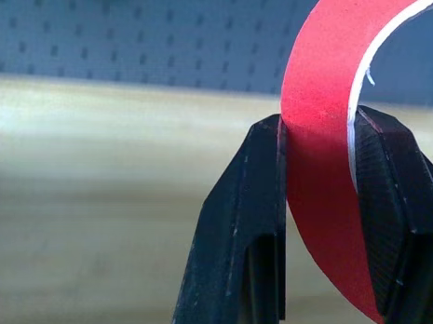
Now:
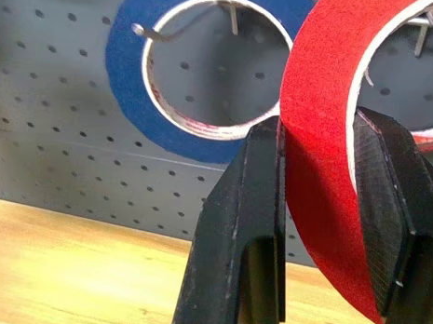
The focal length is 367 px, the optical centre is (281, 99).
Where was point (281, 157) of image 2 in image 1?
on the gripper
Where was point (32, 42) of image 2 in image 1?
out of view
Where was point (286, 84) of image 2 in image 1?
moved
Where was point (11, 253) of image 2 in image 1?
out of view
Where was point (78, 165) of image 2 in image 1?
out of view
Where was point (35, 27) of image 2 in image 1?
out of view
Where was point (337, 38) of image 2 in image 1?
moved
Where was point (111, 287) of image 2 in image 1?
out of view
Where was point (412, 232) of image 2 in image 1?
on the gripper
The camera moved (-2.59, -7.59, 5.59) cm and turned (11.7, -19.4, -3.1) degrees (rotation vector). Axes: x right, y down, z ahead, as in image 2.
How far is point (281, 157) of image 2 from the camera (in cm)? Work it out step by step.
Match in image 1: it moves with the camera, so can't triangulate
Estimated depth ~ 7.4 cm
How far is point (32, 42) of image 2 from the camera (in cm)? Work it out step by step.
Match in image 1: out of view, so can't triangulate
Estimated depth ~ 25.6 cm
